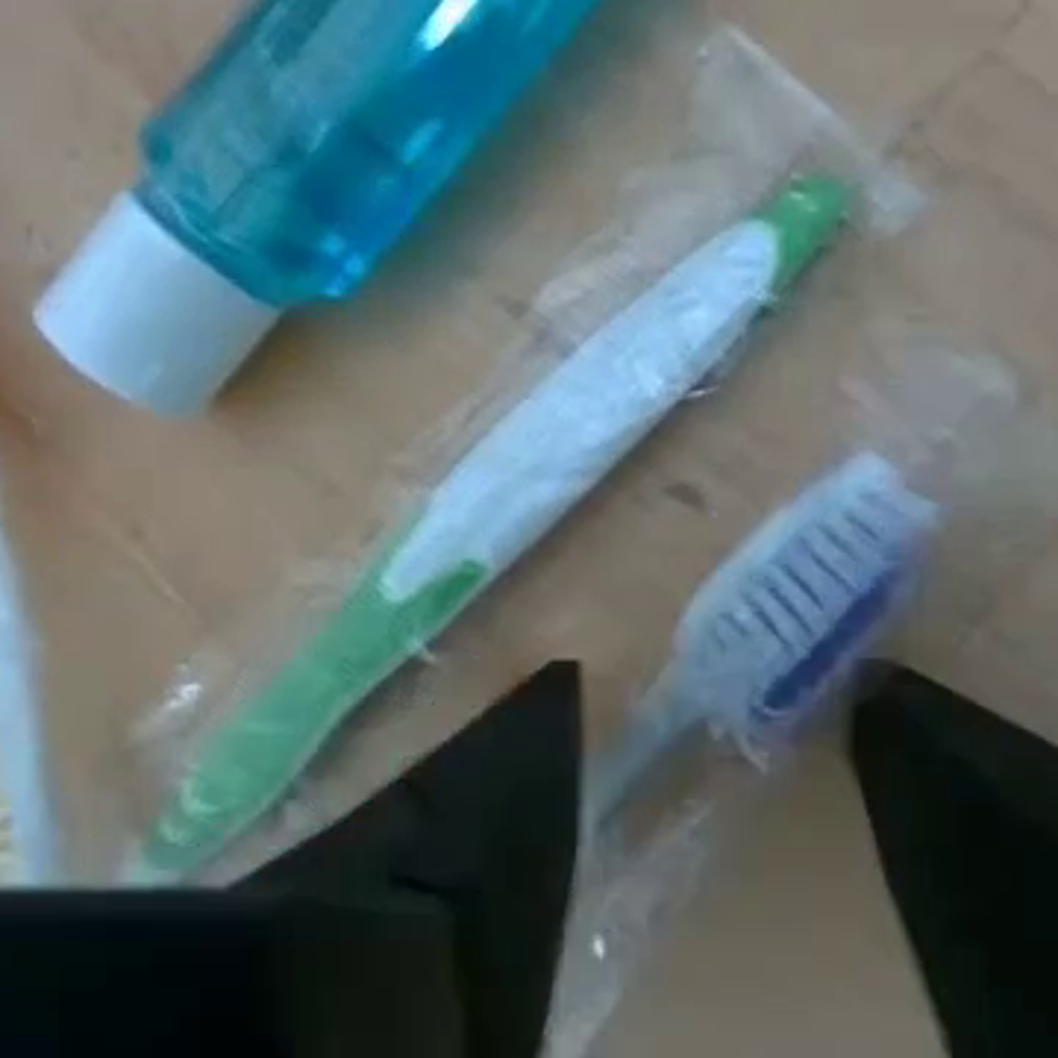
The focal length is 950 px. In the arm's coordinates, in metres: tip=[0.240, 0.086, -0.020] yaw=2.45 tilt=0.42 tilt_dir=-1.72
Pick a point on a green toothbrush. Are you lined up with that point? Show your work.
Green toothbrush: at (536, 468)
Where the gripper would land: (719, 695)
Error right in the picture ≈ -0.017 m
Error up in the picture ≈ 0.025 m
Picture right, in the arm's axes = (cos(yaw), sin(yaw)) = (cos(2.45), sin(2.45)) = (-0.770, 0.638)
Picture up, in the arm's axes = (-sin(yaw), cos(yaw)) = (-0.638, -0.770)
Move = error right × picture right + error up × picture up = -0.017 × (-0.770, 0.638) + 0.025 × (-0.638, -0.770) = (-0.003, -0.030) m
Goal = tip + move = (0.240, 0.086) + (-0.003, -0.030) = (0.237, 0.056) m
Length of the move = √((-0.003)² + (-0.030)²) = 0.030 m
Lined up (within 0.02 m)? 0.030 ≥ 0.02, so no
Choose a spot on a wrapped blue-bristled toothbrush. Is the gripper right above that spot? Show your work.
Wrapped blue-bristled toothbrush: at (800, 601)
Where the gripper would land: (719, 695)
Error right in the picture ≈ 0.010 m
Error up in the picture ≈ 0.012 m
Picture right, in the arm's axes = (cos(yaw), sin(yaw)) = (cos(2.45), sin(2.45)) = (-0.770, 0.638)
Picture up, in the arm's axes = (-sin(yaw), cos(yaw)) = (-0.638, -0.770)
Move = error right × picture right + error up × picture up = 0.010 × (-0.770, 0.638) + 0.012 × (-0.638, -0.770) = (-0.015, -0.003) m
Goal = tip + move = (0.240, 0.086) + (-0.015, -0.003) = (0.225, 0.083) m
Length of the move = √((-0.015)² + (-0.003)²) = 0.015 m
Lined up (within 0.02 m)? 0.015 < 0.02, so yes
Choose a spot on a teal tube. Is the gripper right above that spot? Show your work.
Teal tube: at (333, 148)
Where the gripper would land: (719, 695)
Error right in the picture ≈ -0.036 m
Error up in the picture ≈ 0.057 m
Picture right, in the arm's axes = (cos(yaw), sin(yaw)) = (cos(2.45), sin(2.45)) = (-0.770, 0.638)
Picture up, in the arm's axes = (-sin(yaw), cos(yaw)) = (-0.638, -0.770)
Move = error right × picture right + error up × picture up = -0.036 × (-0.770, 0.638) + 0.057 × (-0.638, -0.770) = (-0.009, -0.067) m
Goal = tip + move = (0.240, 0.086) + (-0.009, -0.067) = (0.231, 0.019) m
Length of the move = √((-0.009)² + (-0.067)²) = 0.068 m
Lined up (within 0.02 m)? 0.068 ≥ 0.02, so no
